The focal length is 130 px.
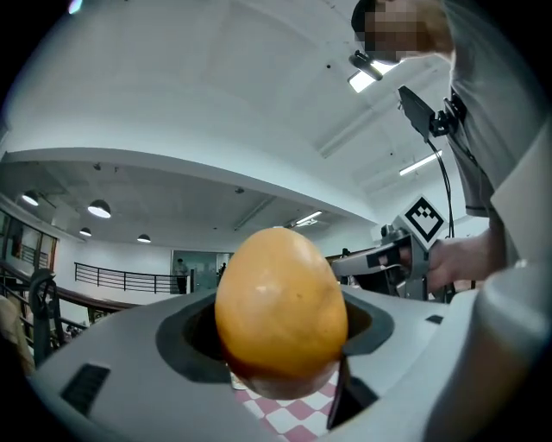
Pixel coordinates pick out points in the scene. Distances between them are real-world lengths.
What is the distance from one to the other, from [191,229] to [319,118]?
6642 mm

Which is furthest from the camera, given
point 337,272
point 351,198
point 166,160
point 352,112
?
point 351,198

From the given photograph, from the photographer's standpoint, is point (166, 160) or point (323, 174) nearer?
point (166, 160)

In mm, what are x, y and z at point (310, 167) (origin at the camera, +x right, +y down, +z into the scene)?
(600, -963, 2139)

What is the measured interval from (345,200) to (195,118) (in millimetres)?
2857

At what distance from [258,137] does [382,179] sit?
4.000m

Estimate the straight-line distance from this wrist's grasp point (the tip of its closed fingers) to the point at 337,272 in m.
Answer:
0.117

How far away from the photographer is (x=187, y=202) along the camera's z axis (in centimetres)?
391.8

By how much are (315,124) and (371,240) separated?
4.034 meters

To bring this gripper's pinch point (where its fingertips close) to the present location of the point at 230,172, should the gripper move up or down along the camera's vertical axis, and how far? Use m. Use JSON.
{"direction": "up", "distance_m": 0.539}

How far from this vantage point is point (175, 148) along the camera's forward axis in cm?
91.0

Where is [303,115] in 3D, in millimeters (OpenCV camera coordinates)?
(488, -1969, 1979)

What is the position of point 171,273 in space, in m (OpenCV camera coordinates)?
(-4.901, 2.390, 4.845)

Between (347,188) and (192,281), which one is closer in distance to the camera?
(347,188)

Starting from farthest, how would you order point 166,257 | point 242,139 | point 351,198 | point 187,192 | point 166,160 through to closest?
point 166,257
point 187,192
point 351,198
point 242,139
point 166,160

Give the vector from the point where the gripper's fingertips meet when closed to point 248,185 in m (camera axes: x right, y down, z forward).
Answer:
(-0.320, -0.466, 1.302)

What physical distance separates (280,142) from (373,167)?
2834 millimetres

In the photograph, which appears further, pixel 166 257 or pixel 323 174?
pixel 166 257

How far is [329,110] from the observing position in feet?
6.091

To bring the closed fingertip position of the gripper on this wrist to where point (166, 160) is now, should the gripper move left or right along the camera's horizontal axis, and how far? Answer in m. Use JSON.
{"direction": "left", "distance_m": 0.968}

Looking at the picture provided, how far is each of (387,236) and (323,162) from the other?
275.3cm

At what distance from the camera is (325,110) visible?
1864mm

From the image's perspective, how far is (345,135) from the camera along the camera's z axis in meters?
2.161

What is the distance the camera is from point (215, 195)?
380.7cm

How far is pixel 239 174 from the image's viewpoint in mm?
1235

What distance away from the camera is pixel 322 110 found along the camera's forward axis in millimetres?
1888

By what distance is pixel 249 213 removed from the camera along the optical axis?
17.092ft
